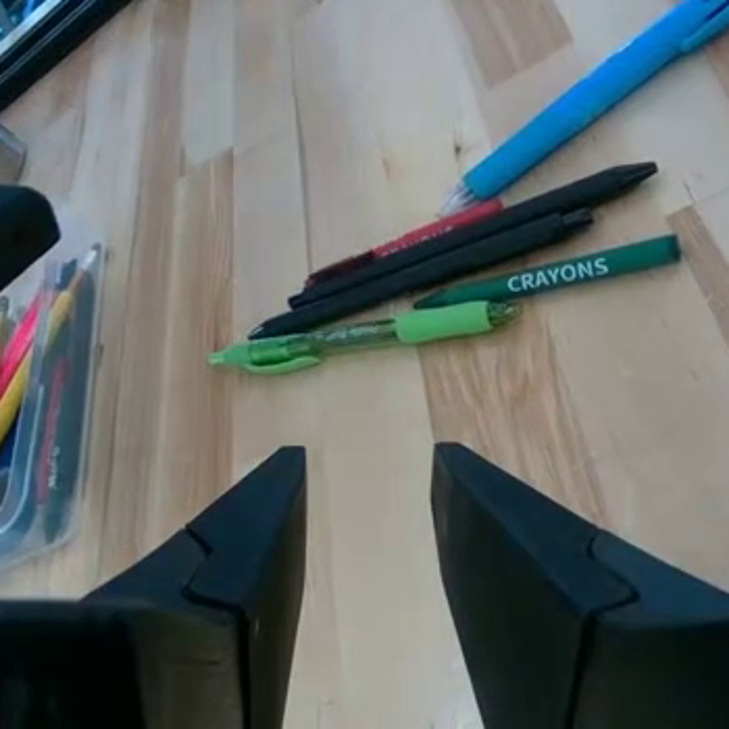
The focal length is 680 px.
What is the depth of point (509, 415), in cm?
21.2
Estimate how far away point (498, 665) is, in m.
0.079
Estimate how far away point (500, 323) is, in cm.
22.9
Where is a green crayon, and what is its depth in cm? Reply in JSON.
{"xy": [555, 275], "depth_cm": 22.0}
